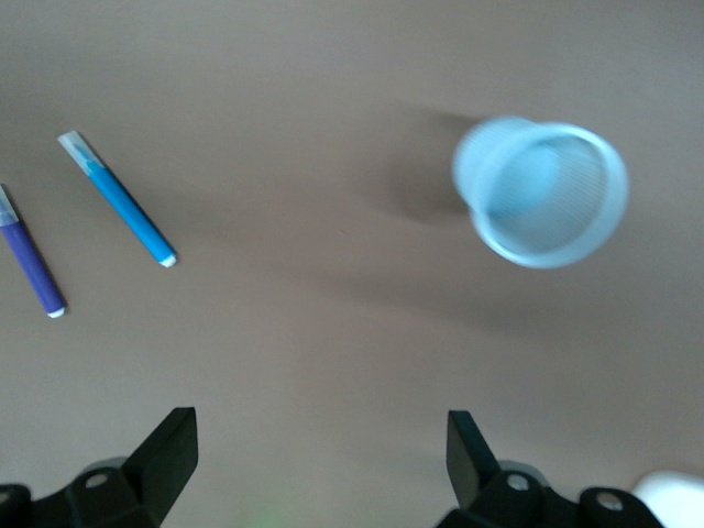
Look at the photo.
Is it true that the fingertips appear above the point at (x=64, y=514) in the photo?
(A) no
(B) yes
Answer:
(B) yes
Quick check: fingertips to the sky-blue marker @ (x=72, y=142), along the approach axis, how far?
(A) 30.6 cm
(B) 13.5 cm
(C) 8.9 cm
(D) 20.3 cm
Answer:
(D) 20.3 cm
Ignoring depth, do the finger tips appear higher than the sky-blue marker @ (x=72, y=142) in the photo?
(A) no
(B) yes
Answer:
(A) no
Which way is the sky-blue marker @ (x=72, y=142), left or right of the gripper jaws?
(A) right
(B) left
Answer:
(B) left
